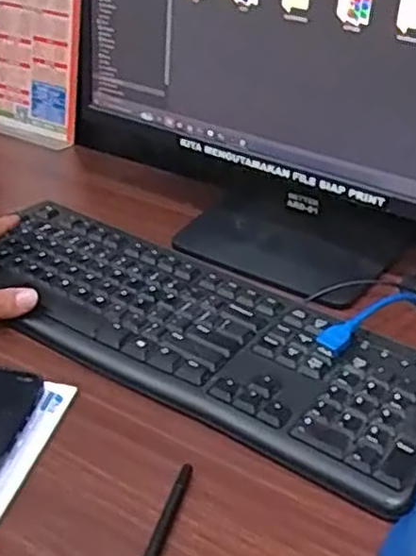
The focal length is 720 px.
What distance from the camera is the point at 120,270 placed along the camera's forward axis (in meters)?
0.632

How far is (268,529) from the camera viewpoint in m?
0.438

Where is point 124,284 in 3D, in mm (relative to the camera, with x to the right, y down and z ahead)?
(-71, 5, 612)

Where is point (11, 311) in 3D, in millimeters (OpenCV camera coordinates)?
(-155, 26, 574)

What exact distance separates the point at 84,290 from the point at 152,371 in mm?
114

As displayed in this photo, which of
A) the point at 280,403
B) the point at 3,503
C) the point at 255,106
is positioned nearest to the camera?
the point at 3,503

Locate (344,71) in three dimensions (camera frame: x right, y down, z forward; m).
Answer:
(0.117, -0.177, 0.608)

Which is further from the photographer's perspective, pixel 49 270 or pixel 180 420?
pixel 49 270

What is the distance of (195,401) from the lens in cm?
51.0

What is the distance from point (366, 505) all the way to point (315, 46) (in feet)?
1.204

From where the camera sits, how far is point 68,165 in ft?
2.855

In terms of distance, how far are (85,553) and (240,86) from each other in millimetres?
427

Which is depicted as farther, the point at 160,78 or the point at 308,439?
the point at 160,78

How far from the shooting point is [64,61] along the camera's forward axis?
35.21 inches

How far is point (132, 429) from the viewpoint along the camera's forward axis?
50.1cm

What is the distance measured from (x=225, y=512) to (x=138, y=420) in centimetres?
9.3

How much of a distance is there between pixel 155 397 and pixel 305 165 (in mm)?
258

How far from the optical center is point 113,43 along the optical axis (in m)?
0.734

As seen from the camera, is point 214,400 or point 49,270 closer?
point 214,400

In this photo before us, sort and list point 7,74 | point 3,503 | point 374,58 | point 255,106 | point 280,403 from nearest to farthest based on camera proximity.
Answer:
point 3,503 < point 280,403 < point 374,58 < point 255,106 < point 7,74

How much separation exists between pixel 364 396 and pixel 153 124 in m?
0.371

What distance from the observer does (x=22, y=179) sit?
0.869 m

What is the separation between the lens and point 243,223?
2.370 ft
